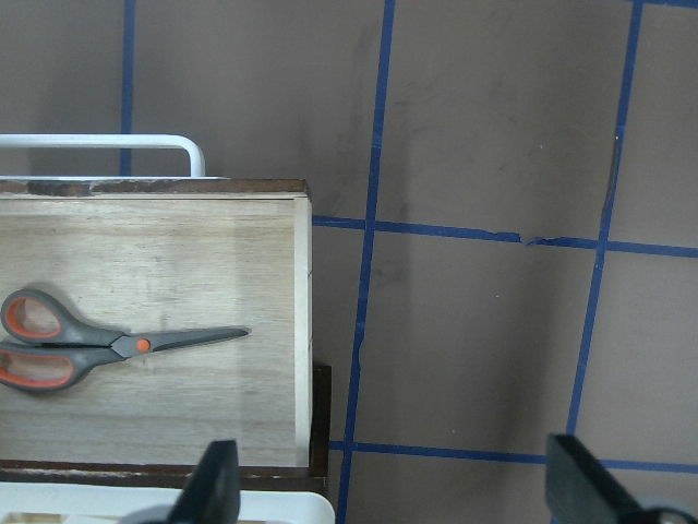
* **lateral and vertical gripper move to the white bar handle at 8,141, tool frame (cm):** left by 25.9, up by 12.6
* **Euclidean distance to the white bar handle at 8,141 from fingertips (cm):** 35.8
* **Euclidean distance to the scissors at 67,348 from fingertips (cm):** 33.1
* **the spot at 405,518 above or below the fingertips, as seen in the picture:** below
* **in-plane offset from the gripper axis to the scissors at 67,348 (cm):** left by 23.5, down by 3.0
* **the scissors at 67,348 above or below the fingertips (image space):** above
